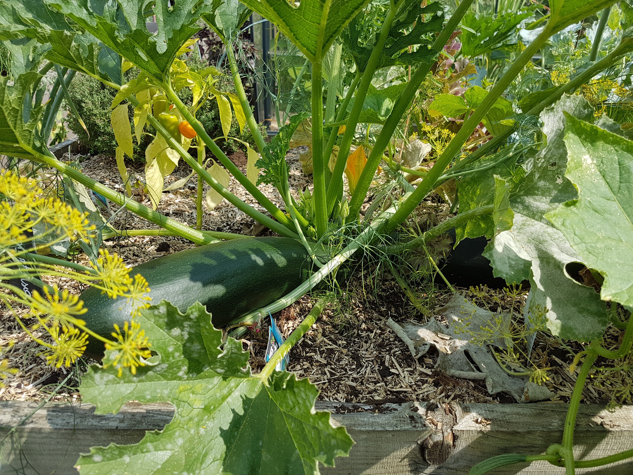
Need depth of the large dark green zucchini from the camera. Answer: About 35.2 inches.
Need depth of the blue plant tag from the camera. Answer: About 32.0 inches.
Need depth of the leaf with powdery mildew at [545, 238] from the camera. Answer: About 30.3 inches.
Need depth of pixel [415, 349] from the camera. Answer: About 35.2 inches.
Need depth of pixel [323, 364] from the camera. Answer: About 34.8 inches.
